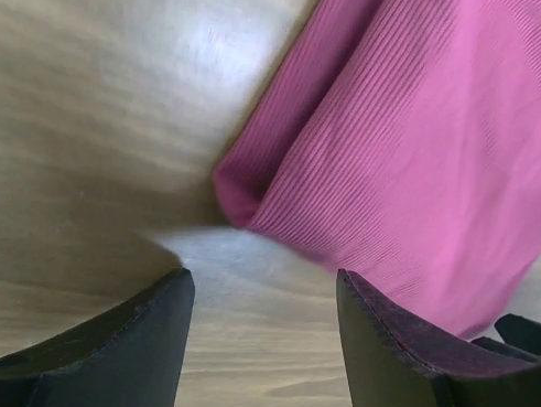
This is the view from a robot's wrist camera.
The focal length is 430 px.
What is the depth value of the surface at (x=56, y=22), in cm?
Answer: 10.7cm
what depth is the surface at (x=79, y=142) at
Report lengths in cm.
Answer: 11.9cm
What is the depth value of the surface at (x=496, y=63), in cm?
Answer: 17.1cm
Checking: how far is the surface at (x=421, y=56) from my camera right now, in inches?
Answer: 5.6in
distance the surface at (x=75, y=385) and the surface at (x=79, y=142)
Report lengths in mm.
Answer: 73mm
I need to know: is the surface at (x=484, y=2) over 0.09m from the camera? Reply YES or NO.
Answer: YES
